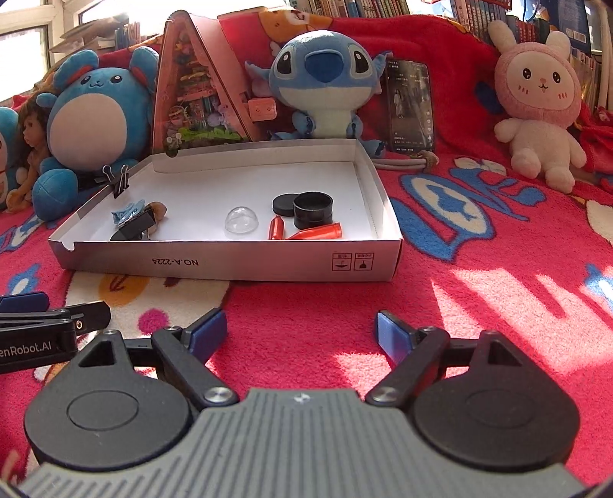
range to the surface at column 301, row 161 ... 36.7 centimetres
the surface at column 367, row 31 z-depth ... 37.3 centimetres
the surface at column 501, row 250 distance from lens ... 20.4 centimetres
range to the surface at column 384, row 235 ... 20.8 centimetres
3D distance between the surface at column 384, row 235 and the surface at column 301, row 161 ... 19.9 centimetres
the surface at column 501, row 250 to the surface at column 210, row 266 dist ... 23.6 centimetres
sensor-to-surface at column 395, row 105 distance ... 39.6 centimetres
